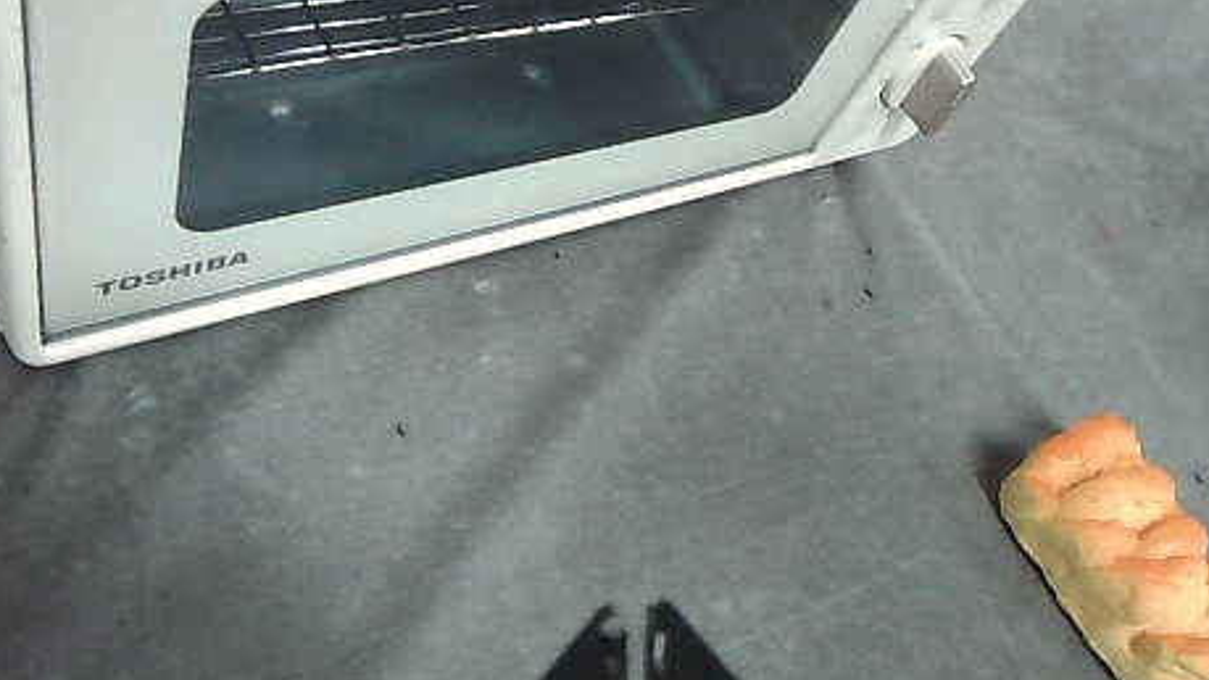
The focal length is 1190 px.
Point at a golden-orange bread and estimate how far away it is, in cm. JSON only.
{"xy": [1165, 615], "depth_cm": 41.1}
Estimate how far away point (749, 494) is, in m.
0.429
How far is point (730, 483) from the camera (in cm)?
42.9
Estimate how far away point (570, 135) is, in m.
0.399
